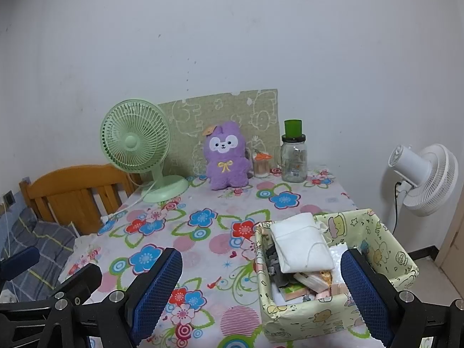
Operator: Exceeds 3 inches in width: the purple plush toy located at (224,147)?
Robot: yes
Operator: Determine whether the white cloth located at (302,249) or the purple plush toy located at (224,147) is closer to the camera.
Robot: white cloth
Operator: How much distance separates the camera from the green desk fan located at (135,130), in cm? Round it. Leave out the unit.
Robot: 49
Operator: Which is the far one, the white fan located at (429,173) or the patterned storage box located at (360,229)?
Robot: white fan
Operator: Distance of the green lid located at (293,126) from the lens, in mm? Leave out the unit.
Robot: 601
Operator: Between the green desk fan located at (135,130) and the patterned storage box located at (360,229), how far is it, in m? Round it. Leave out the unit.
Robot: 0.57
